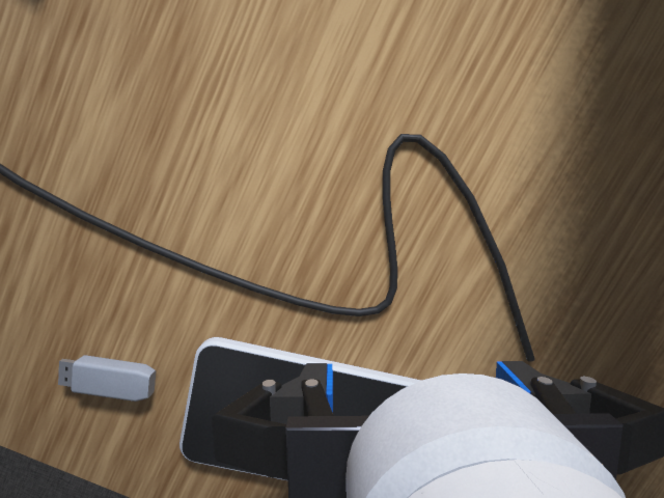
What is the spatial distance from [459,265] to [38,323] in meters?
0.231

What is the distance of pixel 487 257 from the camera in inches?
7.49

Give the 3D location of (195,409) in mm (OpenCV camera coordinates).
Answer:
(-75, 88, 195)

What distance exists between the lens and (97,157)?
0.181 meters

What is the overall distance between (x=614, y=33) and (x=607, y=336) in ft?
0.512

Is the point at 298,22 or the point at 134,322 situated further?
the point at 134,322

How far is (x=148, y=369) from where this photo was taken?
19.5 cm

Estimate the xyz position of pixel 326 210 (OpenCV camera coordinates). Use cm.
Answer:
(-0.3, -2.0, 18.6)

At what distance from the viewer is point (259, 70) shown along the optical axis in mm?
175

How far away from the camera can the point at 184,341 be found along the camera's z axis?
197 millimetres

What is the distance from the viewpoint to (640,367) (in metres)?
0.201

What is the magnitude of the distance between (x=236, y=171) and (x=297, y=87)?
0.052 metres

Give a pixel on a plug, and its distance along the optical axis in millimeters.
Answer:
(108,378), 189 millimeters

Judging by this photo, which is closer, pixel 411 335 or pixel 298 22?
pixel 298 22

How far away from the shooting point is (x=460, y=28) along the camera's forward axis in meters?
0.172

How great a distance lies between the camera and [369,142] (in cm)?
18.0

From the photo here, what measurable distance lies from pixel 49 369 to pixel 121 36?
7.15 inches
